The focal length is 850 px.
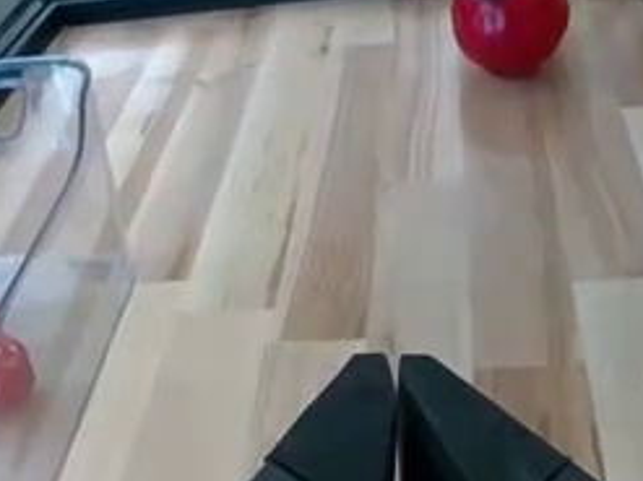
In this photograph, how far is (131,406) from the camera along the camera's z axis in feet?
1.133

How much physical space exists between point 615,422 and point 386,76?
11.73 inches

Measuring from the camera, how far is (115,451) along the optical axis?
0.327 meters

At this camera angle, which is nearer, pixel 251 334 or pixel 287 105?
pixel 251 334

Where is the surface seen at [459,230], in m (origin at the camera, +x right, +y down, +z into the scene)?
(0.066, -0.005, 0.404)

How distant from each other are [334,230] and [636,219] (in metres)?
0.143

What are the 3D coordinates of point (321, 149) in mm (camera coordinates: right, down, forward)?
(0, -52, 481)

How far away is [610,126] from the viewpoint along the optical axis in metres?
0.455

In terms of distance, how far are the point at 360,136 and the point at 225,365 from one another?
182 mm

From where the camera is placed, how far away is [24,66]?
0.369 meters

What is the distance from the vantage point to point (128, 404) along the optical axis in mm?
347

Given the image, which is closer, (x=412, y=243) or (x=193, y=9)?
(x=412, y=243)

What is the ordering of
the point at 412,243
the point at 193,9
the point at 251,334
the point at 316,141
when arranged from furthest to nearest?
the point at 193,9, the point at 316,141, the point at 412,243, the point at 251,334

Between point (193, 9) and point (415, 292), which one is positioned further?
point (193, 9)

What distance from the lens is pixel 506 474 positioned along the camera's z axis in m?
0.072

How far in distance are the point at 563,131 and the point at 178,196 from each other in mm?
213

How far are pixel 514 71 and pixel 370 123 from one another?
92 mm

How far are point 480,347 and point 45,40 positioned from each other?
1.551ft

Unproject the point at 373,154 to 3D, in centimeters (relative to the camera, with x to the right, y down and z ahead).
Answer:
(2.9, -4.7, 46.8)

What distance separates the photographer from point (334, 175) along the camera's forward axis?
1.501ft

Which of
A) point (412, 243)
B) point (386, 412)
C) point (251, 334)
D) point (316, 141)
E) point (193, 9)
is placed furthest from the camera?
point (193, 9)

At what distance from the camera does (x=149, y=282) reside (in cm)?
40.9

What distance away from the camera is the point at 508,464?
74 mm
